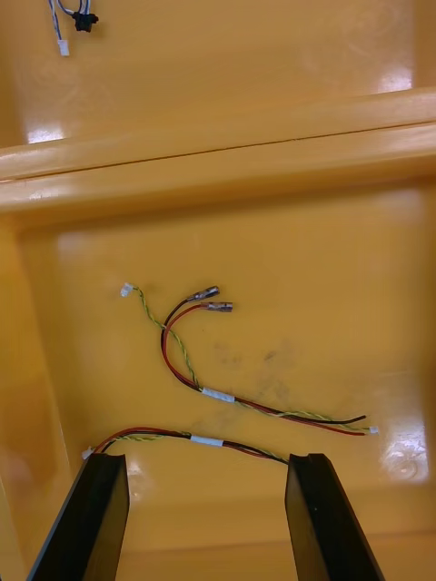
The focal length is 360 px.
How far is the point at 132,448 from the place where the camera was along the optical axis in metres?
0.269

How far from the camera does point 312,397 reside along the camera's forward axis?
0.843 ft

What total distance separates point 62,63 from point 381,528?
0.402 m

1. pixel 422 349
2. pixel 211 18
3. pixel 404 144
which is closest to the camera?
pixel 404 144

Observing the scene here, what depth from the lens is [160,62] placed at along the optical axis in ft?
0.726

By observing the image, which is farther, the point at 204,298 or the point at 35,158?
the point at 204,298

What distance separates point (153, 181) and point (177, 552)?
285 millimetres

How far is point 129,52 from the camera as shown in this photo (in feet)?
0.724

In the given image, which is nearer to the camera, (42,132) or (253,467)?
(42,132)

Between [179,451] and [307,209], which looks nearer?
[307,209]

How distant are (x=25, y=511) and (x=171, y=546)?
4.86 inches

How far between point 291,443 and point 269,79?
0.819 feet

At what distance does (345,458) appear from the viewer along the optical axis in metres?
0.265

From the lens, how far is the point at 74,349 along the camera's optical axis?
257 mm

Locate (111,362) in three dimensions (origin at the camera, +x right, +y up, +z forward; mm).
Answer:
(-71, -52, 258)

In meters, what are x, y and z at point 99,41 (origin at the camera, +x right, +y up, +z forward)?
(-0.069, 0.155, 0.220)

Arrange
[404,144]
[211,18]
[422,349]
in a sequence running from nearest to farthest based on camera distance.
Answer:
1. [404,144]
2. [211,18]
3. [422,349]

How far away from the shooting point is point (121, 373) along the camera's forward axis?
0.259 m

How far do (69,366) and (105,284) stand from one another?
6.7cm

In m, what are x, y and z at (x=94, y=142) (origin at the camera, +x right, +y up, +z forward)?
(-0.055, 0.071, 0.171)

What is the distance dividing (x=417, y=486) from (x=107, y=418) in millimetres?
238

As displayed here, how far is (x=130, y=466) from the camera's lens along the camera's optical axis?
27.2cm

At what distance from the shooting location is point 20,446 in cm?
22.6
